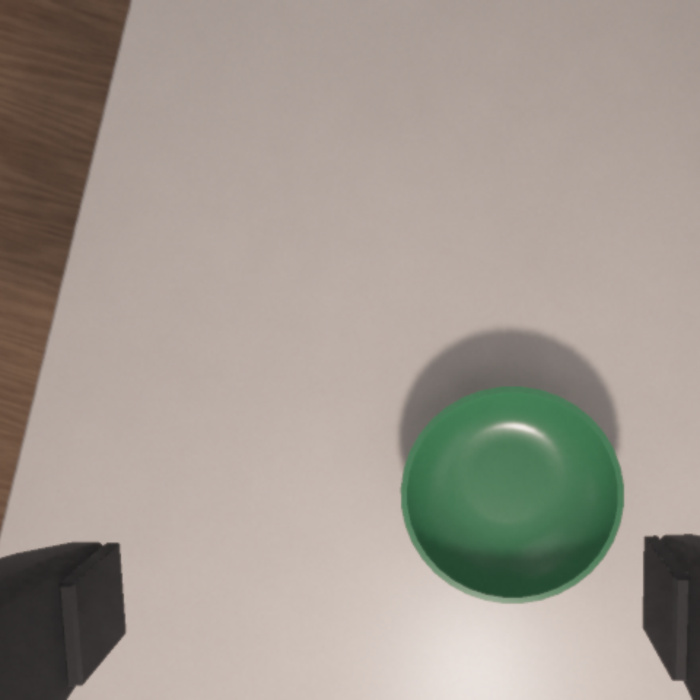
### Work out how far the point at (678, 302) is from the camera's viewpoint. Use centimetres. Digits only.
36.6

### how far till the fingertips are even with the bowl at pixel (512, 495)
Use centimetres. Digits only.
24.8

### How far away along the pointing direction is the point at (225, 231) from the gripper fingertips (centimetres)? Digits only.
25.9

